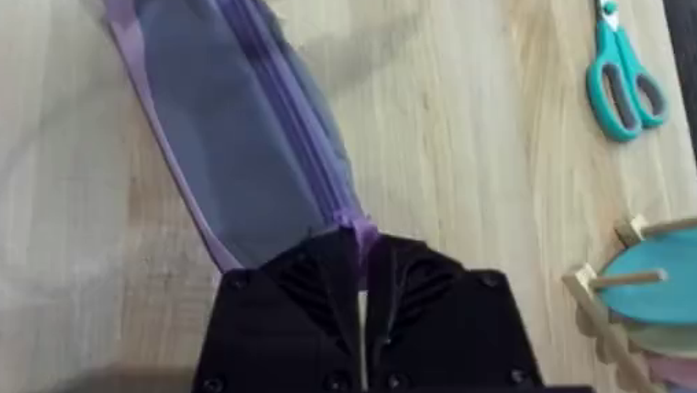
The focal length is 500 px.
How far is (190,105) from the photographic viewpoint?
10.31 inches

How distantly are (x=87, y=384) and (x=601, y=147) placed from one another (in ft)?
1.287

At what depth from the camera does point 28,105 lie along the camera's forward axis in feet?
0.920

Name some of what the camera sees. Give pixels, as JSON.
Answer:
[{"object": "bag", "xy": [232, 144]}]

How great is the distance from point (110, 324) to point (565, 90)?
1.202 feet

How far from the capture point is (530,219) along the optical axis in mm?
364

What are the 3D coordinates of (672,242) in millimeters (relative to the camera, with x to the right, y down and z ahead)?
(228, 32, 346)

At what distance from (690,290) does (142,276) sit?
0.318 meters

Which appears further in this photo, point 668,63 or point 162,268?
point 668,63

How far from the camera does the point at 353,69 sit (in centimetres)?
34.8

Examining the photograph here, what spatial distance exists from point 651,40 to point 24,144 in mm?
497

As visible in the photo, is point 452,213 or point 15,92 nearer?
point 15,92

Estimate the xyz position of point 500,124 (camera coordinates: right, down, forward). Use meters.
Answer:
(0.114, -0.054, 0.377)

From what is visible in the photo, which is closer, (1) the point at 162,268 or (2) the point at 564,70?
(1) the point at 162,268

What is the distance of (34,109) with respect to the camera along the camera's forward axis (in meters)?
0.281

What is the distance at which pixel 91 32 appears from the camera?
0.984ft

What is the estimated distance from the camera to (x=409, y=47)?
0.368m

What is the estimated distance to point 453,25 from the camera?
385mm
